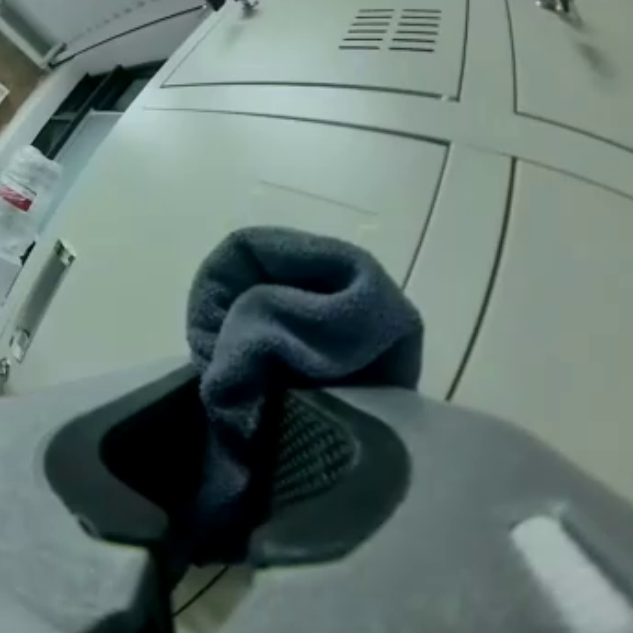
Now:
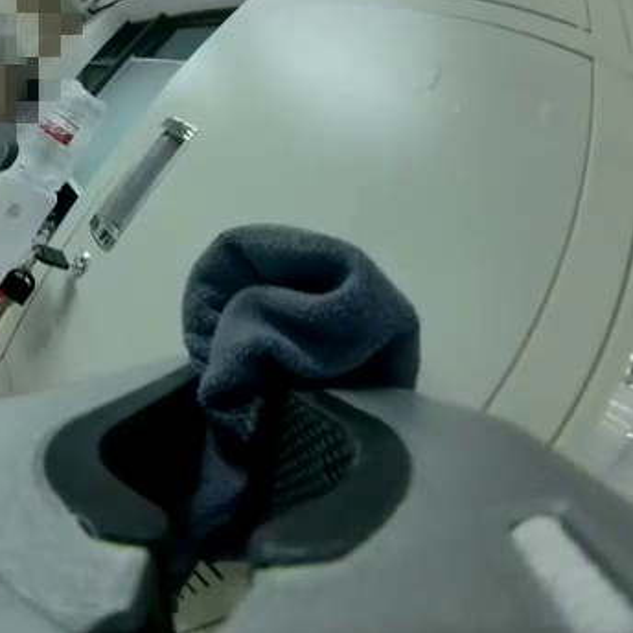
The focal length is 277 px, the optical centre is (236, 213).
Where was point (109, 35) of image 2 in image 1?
[69, 89]
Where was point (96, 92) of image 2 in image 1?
[56, 151]
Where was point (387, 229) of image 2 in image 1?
hidden
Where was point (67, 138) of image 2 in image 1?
[26, 204]
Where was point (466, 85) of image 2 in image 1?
[281, 213]
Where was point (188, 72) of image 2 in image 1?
[81, 184]
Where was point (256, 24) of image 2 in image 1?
[138, 126]
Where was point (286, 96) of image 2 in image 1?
[137, 226]
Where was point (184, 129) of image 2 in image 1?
[70, 251]
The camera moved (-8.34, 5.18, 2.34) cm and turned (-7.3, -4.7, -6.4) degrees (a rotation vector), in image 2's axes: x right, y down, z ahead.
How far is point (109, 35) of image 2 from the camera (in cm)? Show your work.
Match in image 1: (69, 89)
Lens distortion: too large to triangulate
Depth by eye ≈ 304.5 cm
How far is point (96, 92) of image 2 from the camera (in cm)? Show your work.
Match in image 1: (56, 151)
Lens distortion: too large to triangulate
Depth by eye ≈ 248.0 cm
